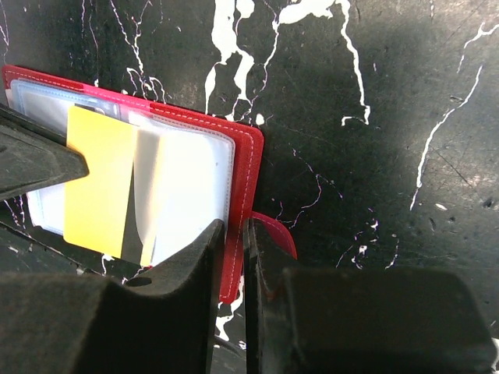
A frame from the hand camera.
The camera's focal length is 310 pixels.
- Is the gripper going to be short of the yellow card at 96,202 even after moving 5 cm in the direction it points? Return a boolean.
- False
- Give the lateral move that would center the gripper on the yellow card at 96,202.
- Left: 7.7 cm
